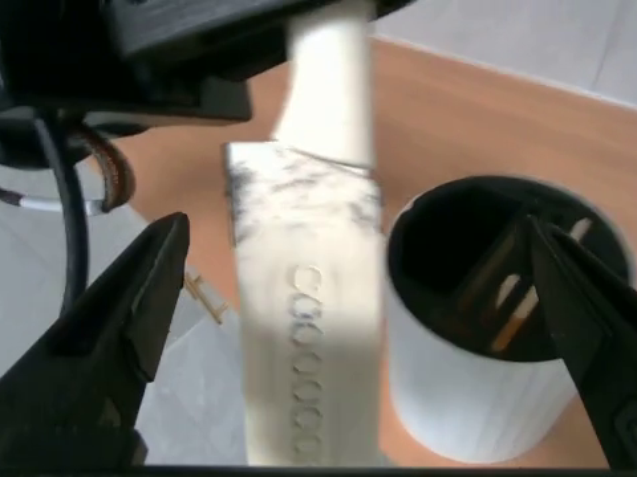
the point at 3,77 camera distance: 3.9 in
viewer distance to the point at 324,286: 4.3 in
measured depth of the point at 263,273: 4.3 in
more distant of the point at 332,357 / the point at 426,100: The point at 426,100
the point at 354,223 depth value: 4.2 in
the point at 583,118 distance from lens: 26.6 in
